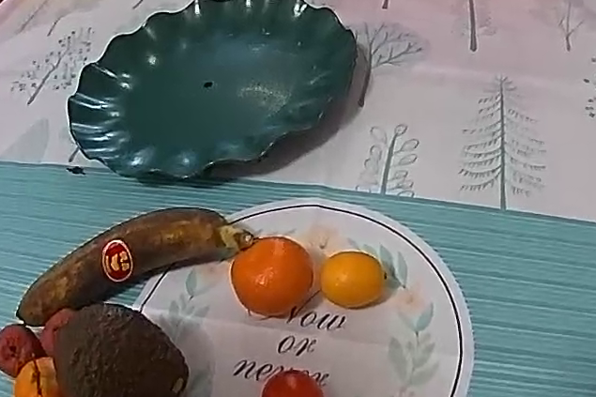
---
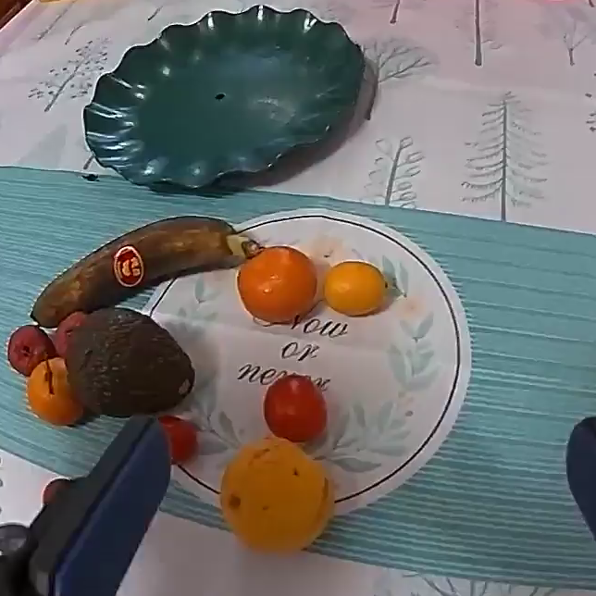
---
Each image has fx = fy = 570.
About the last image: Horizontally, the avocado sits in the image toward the left.
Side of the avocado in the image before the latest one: left.
